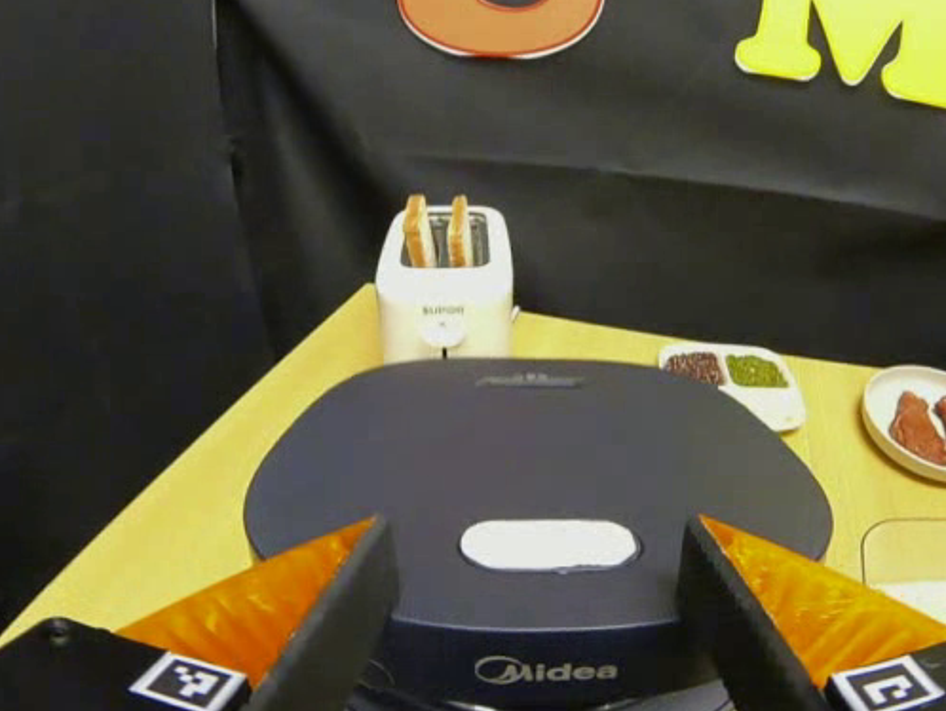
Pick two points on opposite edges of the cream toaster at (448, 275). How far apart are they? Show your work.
Real span ≈ 11.2 cm
Edge pixels: (374, 280), (512, 272)
Span in pixels = √((512 - 374)² + (280 - 272)²) = 138 px
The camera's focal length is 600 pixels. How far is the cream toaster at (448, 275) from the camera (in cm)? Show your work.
Depth = focal length × real span / span in pixels = 600 × 11.2 / 138 = 48.7 cm
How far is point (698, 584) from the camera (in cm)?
12.6
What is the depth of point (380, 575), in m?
0.12
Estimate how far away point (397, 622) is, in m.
0.12
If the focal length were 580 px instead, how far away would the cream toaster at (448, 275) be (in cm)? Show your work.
Depth = focal length × real span / span in pixels = 580 × 11.2 / 138 = 47.1 cm
